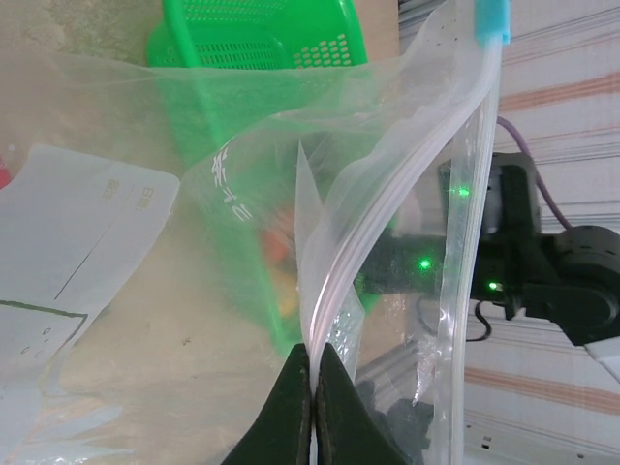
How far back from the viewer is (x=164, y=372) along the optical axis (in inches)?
13.50

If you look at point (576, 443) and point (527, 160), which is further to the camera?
point (576, 443)

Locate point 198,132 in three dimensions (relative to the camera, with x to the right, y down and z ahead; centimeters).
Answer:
(-10.4, -9.4, 36.2)

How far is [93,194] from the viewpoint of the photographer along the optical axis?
0.30 m

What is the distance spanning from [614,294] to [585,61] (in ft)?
1.81

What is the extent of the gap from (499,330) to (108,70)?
2.440ft

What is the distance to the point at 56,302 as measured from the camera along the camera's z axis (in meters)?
0.27

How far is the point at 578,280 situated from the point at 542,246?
0.109 ft

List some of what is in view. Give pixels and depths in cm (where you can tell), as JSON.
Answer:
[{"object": "green basket", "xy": [282, 23], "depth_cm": 43.1}, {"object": "food", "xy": [282, 266]}, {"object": "zip-top bag", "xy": [387, 194]}, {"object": "white label", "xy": [68, 243], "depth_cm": 28.2}]

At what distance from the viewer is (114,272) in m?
0.31

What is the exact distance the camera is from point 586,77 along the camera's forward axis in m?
0.63

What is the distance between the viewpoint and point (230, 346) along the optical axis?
39.9 centimetres

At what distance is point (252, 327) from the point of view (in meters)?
0.42

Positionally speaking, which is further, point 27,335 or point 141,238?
point 141,238

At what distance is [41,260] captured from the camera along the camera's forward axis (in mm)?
269

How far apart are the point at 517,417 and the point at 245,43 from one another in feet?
2.55

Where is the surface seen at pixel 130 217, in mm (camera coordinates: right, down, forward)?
(-150, -11, 321)
